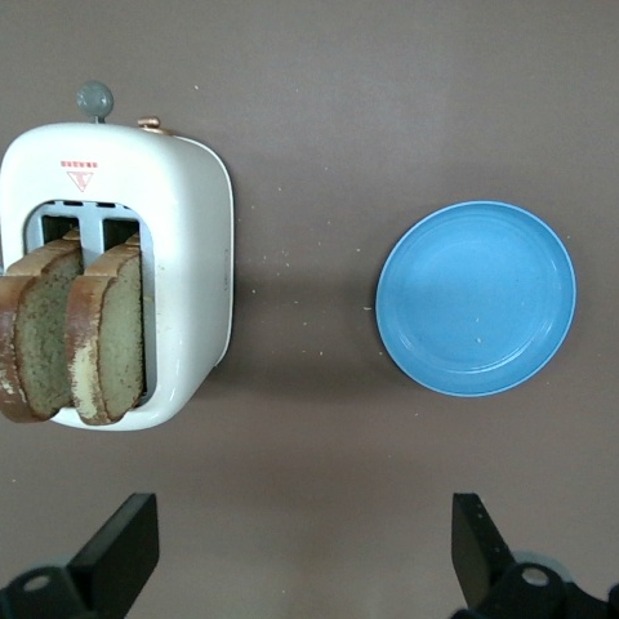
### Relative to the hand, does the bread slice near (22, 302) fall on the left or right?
Left, that's it.

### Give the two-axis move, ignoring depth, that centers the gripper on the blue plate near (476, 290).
Jog 150 mm right and 56 mm up.

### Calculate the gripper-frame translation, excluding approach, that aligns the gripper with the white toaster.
I'd say 140 mm left and 136 mm up.

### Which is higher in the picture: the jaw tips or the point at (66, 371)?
The point at (66, 371) is higher in the picture.

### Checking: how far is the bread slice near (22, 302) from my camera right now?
I'd estimate 284 mm.

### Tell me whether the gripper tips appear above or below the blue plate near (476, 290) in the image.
The gripper tips appear below the blue plate near (476, 290) in the image.

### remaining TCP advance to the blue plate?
Around 353 mm to go.

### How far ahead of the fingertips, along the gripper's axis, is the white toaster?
Approx. 177 mm.

